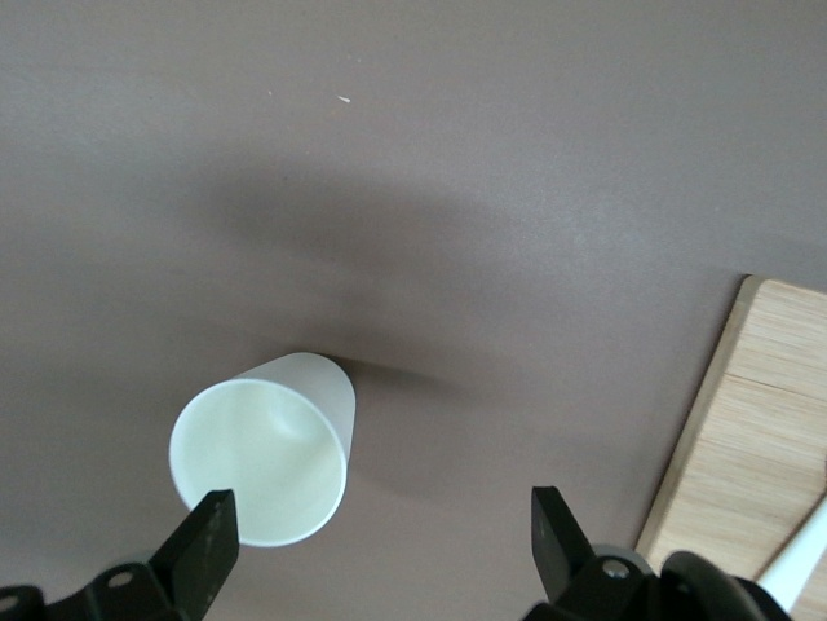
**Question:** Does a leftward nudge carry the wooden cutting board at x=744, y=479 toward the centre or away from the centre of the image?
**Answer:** Toward the centre.

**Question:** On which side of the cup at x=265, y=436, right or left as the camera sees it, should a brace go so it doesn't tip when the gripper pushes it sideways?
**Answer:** Left.

